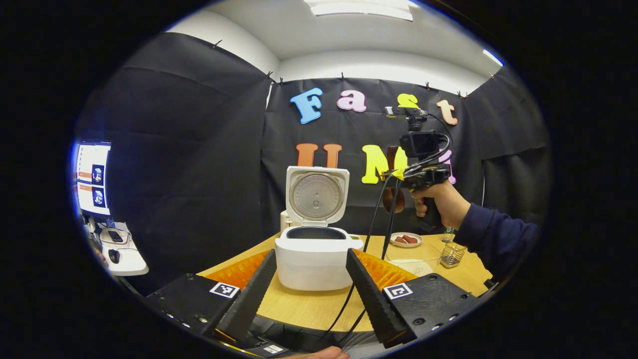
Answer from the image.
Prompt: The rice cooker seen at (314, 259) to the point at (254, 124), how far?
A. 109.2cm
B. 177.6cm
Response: A

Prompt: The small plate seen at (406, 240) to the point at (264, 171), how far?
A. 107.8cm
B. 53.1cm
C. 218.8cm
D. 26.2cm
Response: A

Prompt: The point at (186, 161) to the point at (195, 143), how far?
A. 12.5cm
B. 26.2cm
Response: A

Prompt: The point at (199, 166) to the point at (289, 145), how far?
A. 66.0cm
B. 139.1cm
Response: A

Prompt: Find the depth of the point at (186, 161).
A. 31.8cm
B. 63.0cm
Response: B

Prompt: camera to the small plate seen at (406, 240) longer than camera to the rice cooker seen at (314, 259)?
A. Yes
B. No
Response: A

